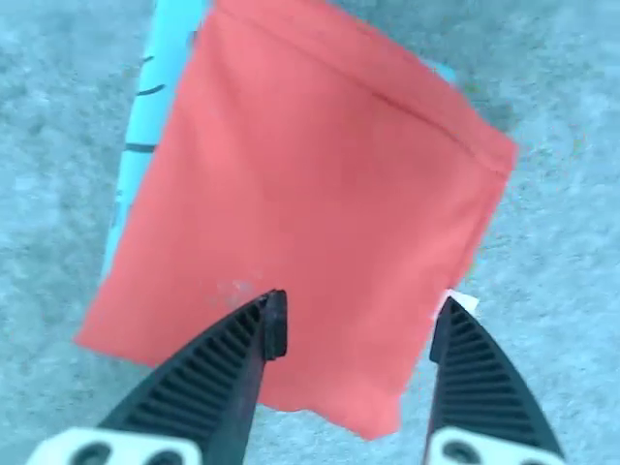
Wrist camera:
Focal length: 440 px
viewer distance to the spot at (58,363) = 226 millimetres
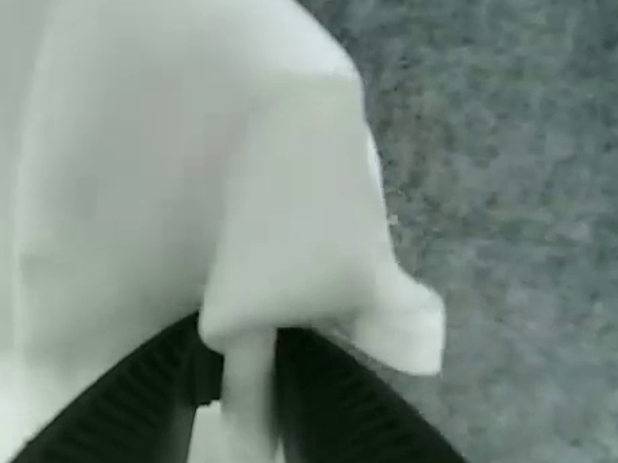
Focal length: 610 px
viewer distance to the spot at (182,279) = 149 millimetres
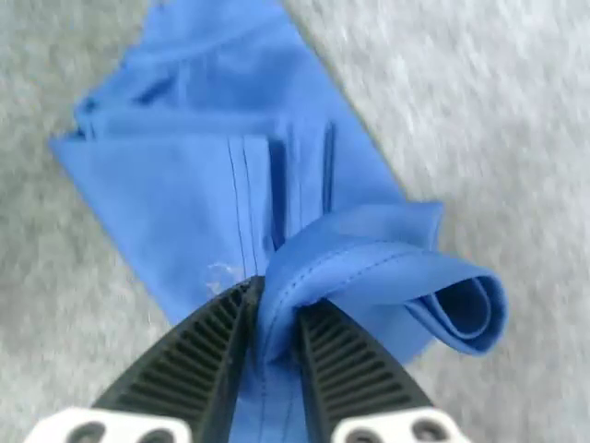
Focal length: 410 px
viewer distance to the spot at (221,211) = 190 millimetres
